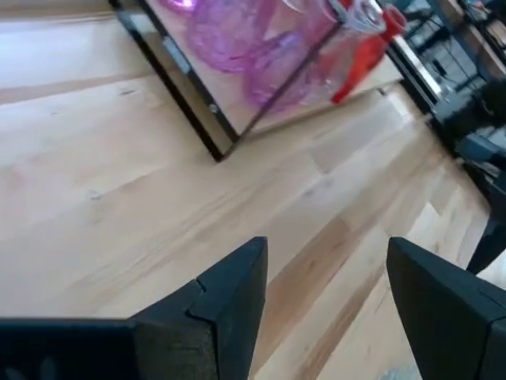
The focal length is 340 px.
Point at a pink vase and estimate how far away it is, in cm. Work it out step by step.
Position in the image: (228, 25)
Edge pixels: (188, 35), (263, 35)
Apparent size = 263 - 188 = 75 px
Actual size ≈ 6.9 cm
Distance = focal length · actual size / apparent size = 340 · 6.9 / 75 = 31.3 cm
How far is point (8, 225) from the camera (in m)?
0.210
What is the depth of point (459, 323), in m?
0.068
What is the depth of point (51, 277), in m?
0.212
